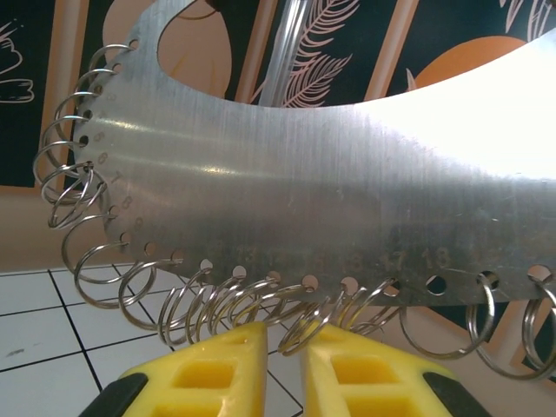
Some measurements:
[request] Measured from the camera, is the surface at column 226, row 98 farther than the surface at column 316, row 168? Reply YES or NO.
[reply] YES
[request] Find the distance between the surface at column 435, row 122 and the camera. Use meters.
[reply] 0.079
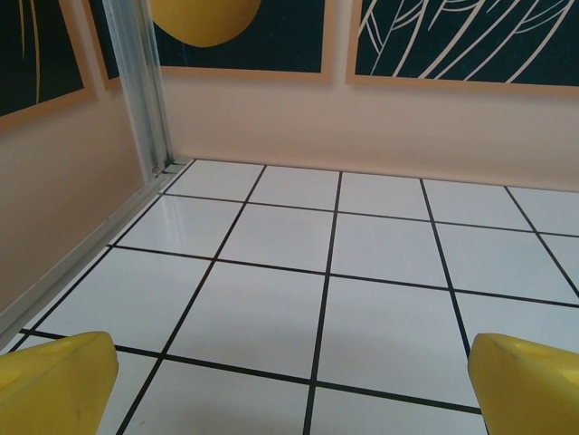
[request] Measured from the camera, is the surface at column 100, row 231 farther than the surface at column 33, row 395? Reply YES or NO.
[reply] YES
[request] Find the distance between the surface at column 544, row 249 and the camera. Use meters.
[reply] 0.332
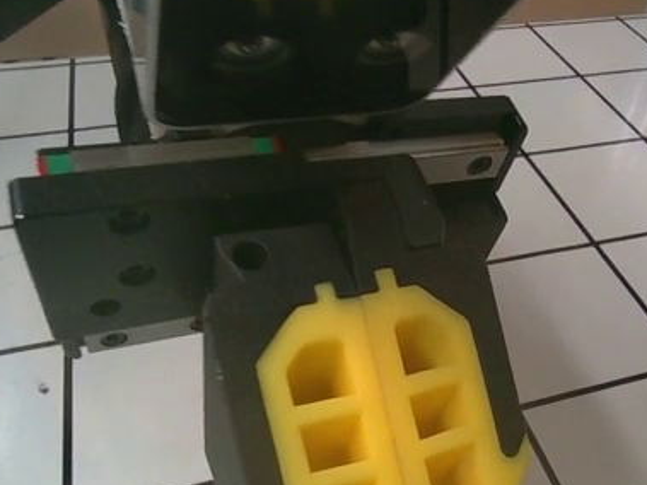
[request] Measured from the camera, is the surface at column 50, row 419 farther than the surface at column 188, row 72? Reply YES or NO.
[reply] YES
[request] Find the distance between the surface at column 390, row 197 and the camera. Use meters.
[reply] 0.129
